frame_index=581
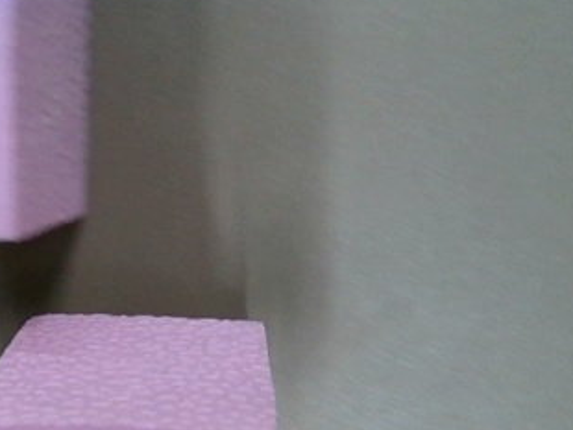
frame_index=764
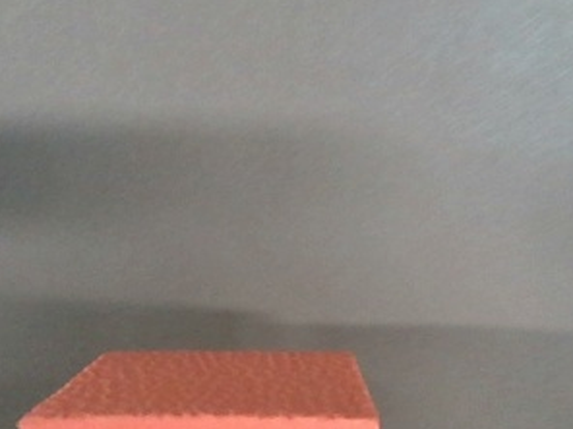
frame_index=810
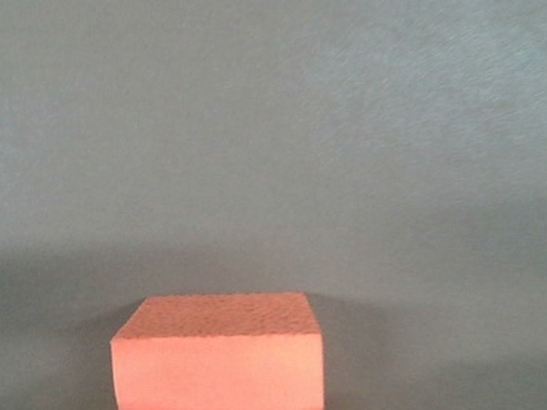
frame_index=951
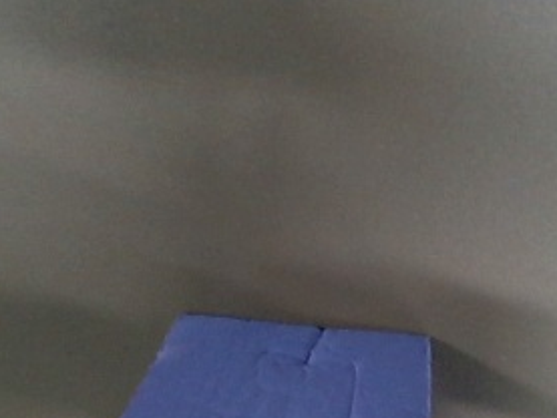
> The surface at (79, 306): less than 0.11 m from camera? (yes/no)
no
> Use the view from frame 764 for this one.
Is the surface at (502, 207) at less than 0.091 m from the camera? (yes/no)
no
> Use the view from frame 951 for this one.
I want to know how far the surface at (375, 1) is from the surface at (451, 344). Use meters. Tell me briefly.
Estimated: 0.081 m.
